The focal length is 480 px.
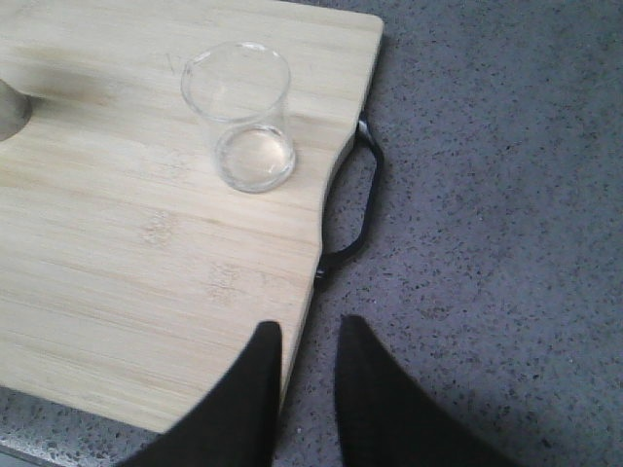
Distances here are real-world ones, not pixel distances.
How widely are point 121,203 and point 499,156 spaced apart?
218 mm

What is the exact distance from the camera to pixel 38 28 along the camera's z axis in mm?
319

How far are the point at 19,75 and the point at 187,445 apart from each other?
1.022ft

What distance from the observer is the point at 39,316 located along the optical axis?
0.227 meters

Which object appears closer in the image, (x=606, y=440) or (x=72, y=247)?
(x=606, y=440)

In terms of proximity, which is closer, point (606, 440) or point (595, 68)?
point (606, 440)

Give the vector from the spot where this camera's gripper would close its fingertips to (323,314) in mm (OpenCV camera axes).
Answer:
(3, 14, 123)

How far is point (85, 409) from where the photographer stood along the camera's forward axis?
209 millimetres

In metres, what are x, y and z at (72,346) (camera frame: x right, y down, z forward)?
(-0.111, 0.057, 0.220)

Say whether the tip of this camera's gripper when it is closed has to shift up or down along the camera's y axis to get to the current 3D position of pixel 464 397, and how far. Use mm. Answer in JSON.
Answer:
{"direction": "down", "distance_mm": 49}

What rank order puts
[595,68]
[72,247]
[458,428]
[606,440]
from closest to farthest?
[458,428]
[606,440]
[72,247]
[595,68]

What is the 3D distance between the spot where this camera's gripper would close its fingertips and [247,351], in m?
0.026

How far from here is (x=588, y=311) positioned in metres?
0.241

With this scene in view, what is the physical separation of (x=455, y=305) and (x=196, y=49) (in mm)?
224

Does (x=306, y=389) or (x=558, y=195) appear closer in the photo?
(x=306, y=389)

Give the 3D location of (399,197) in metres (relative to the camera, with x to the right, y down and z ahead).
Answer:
(0.048, -0.015, 0.274)

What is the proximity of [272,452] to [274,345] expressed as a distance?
0.064 feet

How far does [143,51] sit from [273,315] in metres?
0.198

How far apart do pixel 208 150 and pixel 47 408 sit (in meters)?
0.148

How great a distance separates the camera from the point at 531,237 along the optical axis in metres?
0.261

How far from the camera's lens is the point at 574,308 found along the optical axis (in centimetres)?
24.1

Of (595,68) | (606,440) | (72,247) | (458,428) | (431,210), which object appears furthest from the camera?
(595,68)

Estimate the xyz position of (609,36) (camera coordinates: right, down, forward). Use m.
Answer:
(0.206, -0.131, 0.337)

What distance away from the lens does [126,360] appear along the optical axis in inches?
8.55

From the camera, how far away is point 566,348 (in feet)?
0.761

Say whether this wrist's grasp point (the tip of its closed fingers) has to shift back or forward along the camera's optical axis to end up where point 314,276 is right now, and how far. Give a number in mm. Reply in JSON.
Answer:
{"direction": "forward", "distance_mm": 117}

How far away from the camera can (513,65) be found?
32.3cm
